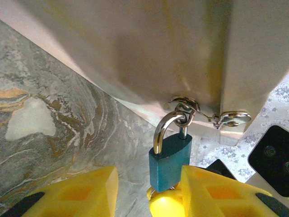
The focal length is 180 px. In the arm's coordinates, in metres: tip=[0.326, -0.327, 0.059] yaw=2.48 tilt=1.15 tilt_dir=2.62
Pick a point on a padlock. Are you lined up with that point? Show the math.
Padlock: pixel (169, 158)
Spot straight below the gripper: (149, 175)
Offset right in the picture: about 0.007 m
Offset up in the picture: about 0.009 m
Picture right, in the arm's axes = (cos(yaw), sin(yaw)) = (cos(2.48), sin(2.48)) = (-0.789, 0.614)
Picture up, in the arm's axes = (-sin(yaw), cos(yaw)) = (-0.614, -0.789)
Move = offset right * picture right + offset up * picture up = 0.007 * (-0.789, 0.614) + 0.009 * (-0.614, -0.789) = (-0.011, -0.003) m
Goal = tip + move = (0.326, -0.327) + (-0.011, -0.003) = (0.315, -0.330) m
Length of the move = sqrt((-0.011)^2 + (-0.003)^2) = 0.011 m
Lined up (within 0.02 m)? 0.011 < 0.02, so yes
